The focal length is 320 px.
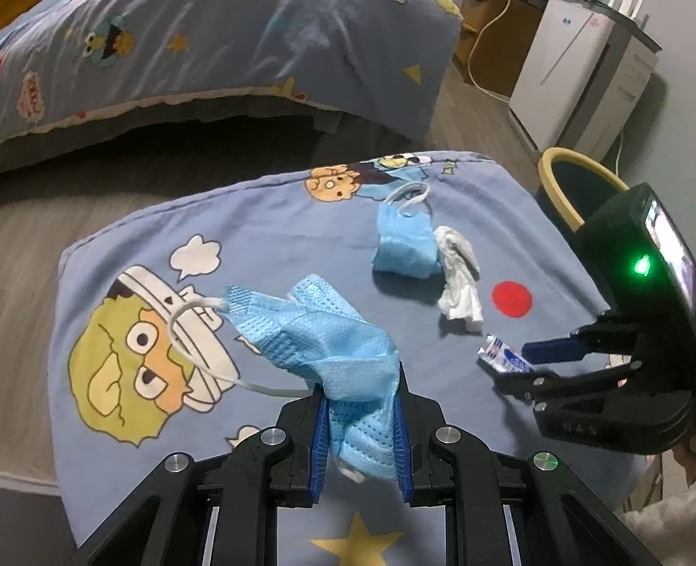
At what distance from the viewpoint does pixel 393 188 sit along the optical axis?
1.024ft

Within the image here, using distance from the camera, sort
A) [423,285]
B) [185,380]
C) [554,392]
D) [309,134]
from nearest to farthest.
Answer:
[554,392], [185,380], [423,285], [309,134]

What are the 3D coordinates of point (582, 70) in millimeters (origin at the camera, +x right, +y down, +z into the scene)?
(619, -586, 547)

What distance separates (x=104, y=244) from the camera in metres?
0.24

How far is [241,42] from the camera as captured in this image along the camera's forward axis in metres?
0.40

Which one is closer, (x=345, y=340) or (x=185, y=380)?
(x=345, y=340)

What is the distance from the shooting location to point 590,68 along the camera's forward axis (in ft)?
1.72

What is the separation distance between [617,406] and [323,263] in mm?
225

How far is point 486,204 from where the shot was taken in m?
0.31

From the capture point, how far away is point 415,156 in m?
0.34

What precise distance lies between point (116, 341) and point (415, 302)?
239 mm

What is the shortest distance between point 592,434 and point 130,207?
79.2 centimetres

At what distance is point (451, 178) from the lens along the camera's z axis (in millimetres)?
320

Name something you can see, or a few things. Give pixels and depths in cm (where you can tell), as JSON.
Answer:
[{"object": "blue cartoon cloth", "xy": [268, 222], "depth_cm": 27.5}, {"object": "crumpled blue face mask", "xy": [326, 338], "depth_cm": 11.0}, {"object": "white appliance", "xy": [571, 76], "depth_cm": 59.8}, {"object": "bed", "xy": [180, 39]}]

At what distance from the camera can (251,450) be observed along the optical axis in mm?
71

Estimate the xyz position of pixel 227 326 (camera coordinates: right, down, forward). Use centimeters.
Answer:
(-8.8, 3.1, 22.0)

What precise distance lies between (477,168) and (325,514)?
0.37 m

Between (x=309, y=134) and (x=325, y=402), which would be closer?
(x=325, y=402)
